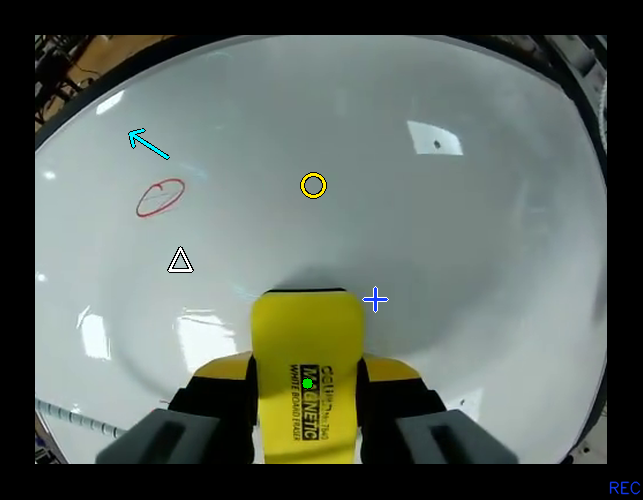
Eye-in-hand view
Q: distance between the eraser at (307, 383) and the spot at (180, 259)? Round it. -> Approx. 10 cm
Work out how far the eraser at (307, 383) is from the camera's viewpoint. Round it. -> Approx. 9 cm
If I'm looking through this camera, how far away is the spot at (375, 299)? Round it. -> Approx. 13 cm
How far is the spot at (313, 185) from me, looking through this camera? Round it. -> Approx. 13 cm
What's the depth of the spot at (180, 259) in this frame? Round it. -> Approx. 13 cm
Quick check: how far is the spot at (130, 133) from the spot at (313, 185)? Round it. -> Approx. 16 cm
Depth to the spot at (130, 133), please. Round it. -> Approx. 14 cm
